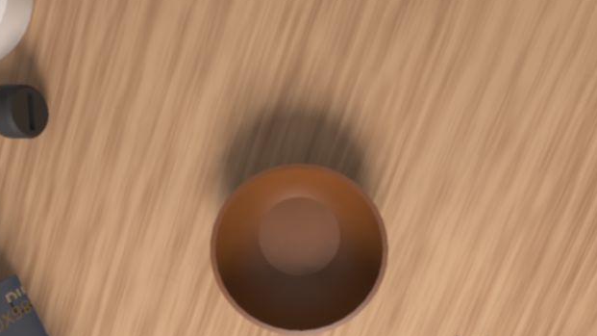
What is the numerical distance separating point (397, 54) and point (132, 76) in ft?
0.524

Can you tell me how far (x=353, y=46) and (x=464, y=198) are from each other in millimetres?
117

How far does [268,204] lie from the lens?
21.0 centimetres

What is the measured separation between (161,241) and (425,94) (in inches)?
7.48

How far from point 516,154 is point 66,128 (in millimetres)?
278

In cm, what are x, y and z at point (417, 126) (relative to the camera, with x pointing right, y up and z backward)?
(7.3, 2.5, -20.9)

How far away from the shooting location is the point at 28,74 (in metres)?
0.208

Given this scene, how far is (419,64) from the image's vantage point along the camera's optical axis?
0.205 meters

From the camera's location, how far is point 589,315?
0.733ft

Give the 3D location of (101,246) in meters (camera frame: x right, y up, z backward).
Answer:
(-0.126, -0.051, -0.220)

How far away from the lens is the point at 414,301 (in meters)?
0.223

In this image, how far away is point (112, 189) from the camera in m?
0.216

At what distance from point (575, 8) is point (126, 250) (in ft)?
1.021

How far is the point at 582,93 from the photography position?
0.206 meters

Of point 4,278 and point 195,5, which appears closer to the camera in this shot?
point 195,5

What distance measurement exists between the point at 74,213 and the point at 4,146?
58 millimetres

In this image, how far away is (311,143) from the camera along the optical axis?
0.693 feet

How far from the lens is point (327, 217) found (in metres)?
0.213

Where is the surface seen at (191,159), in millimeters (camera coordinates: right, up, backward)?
(-66, 5, -213)
